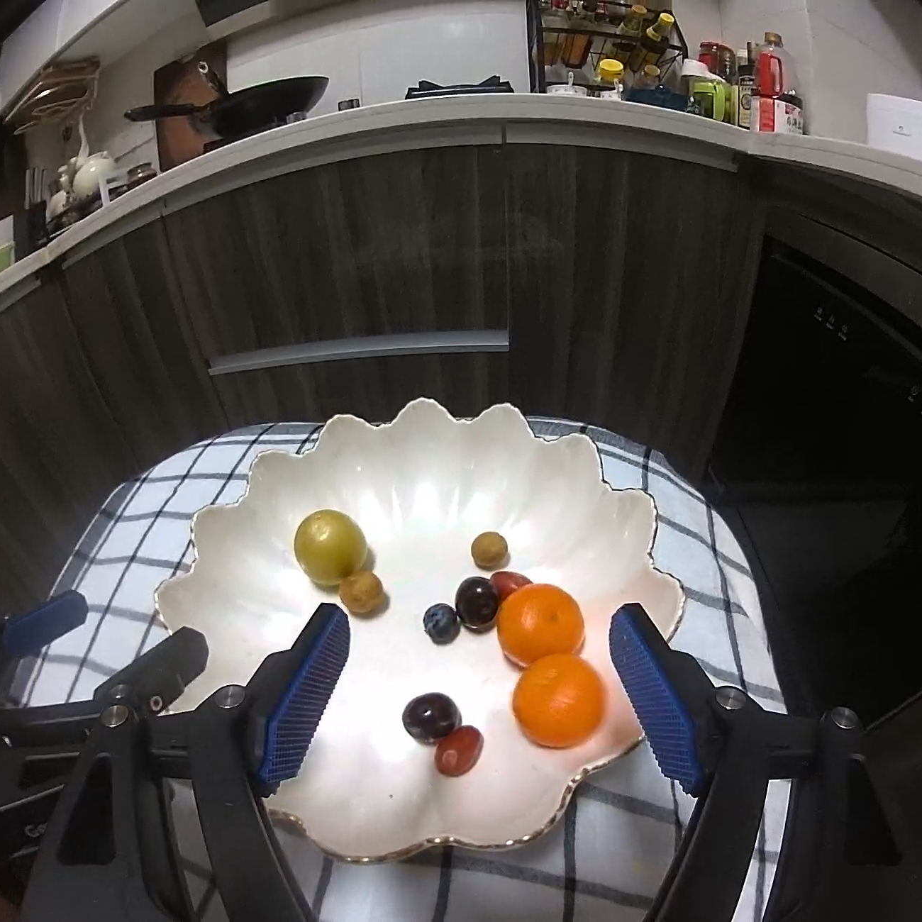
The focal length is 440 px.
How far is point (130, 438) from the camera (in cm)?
83.1
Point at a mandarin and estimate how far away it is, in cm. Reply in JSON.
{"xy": [557, 696], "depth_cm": 17.4}
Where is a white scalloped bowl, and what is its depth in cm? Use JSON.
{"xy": [428, 481], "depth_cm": 31.2}
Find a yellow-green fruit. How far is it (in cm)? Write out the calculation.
Pixel: (329, 545)
Endpoints: (307, 516), (349, 575)
Size in the image = √((349 − 307)² + (575 − 516)²) = 72 px
Real size ≈ 4.5 cm
Distance from the camera = focal length × real size / size in the image = 440 × 4.5 / 72 = 27.5 cm
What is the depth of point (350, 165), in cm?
48.5
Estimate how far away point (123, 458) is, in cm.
83.7
